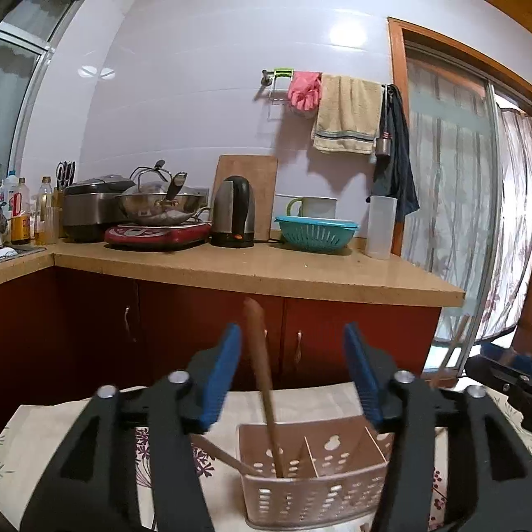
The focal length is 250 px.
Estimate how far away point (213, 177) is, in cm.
100.7
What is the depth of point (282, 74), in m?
0.85
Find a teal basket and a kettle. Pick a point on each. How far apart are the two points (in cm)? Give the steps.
Teal basket: pixel (305, 233), depth: about 79.6 cm
Kettle: pixel (232, 229), depth: about 77.1 cm
Gap in the image plane: about 22.9 cm
Depth gap = 79.6 - 77.1 = 2.5 cm
Distance = sqrt(gap in the image plane^2 + depth gap^2) = sqrt(22.9^2 + 2.5^2) = 23.0 cm
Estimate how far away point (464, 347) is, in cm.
129.0
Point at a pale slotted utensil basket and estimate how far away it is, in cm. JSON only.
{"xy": [335, 461], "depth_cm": 21.3}
